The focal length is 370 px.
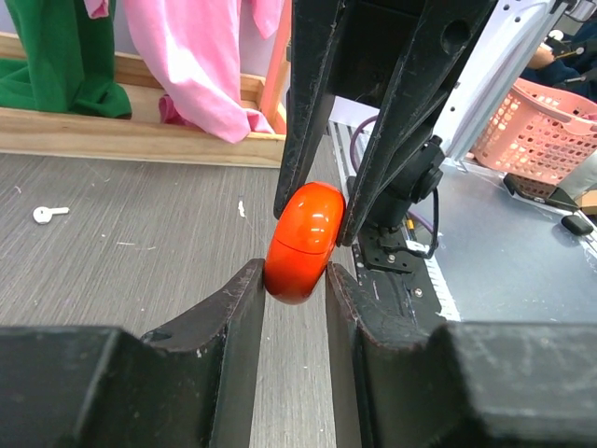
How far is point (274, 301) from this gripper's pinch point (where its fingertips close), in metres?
0.246

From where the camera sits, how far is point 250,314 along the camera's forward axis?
0.103m

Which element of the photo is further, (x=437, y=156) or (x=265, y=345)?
(x=437, y=156)

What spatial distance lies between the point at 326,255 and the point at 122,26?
63.0cm

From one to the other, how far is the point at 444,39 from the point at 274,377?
29.2 cm

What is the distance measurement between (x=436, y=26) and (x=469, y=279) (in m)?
0.461

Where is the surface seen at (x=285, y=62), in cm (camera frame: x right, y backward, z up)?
(-2.0, -56.2, 25.3)

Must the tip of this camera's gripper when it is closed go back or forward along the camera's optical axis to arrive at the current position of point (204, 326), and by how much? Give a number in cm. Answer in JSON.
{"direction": "back", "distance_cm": 7.0}

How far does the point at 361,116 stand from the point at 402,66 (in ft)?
2.265

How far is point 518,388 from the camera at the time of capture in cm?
3.1

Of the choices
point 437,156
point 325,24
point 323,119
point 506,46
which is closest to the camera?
point 325,24

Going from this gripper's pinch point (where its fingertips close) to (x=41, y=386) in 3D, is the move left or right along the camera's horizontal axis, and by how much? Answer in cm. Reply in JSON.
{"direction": "left", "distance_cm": 2.0}

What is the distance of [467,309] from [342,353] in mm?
429

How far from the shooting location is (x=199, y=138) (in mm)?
496

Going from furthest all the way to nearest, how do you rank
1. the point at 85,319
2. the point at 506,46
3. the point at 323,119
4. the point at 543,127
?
the point at 543,127 → the point at 506,46 → the point at 85,319 → the point at 323,119

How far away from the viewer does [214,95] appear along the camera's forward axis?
0.428 meters

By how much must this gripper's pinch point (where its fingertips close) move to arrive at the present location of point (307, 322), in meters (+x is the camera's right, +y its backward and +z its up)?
(0.011, -0.228, -0.083)

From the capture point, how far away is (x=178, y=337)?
0.070m

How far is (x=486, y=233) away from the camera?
2.026ft

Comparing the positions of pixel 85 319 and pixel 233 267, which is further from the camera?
pixel 233 267

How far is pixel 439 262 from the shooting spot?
1.700 ft

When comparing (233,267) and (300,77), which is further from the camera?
(233,267)

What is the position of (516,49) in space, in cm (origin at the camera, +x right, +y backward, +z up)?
(36.8, -61.0, 29.7)

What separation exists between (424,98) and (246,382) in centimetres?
10.4

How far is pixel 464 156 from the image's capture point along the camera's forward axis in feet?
2.692

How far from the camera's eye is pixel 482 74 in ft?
2.088

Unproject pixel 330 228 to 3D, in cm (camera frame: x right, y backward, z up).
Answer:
(1.1, -12.7, -0.1)
